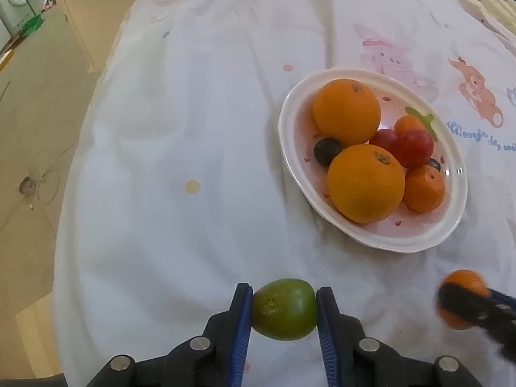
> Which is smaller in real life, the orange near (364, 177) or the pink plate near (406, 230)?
the orange
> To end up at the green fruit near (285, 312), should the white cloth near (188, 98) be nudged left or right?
right
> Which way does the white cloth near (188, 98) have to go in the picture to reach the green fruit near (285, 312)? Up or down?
down
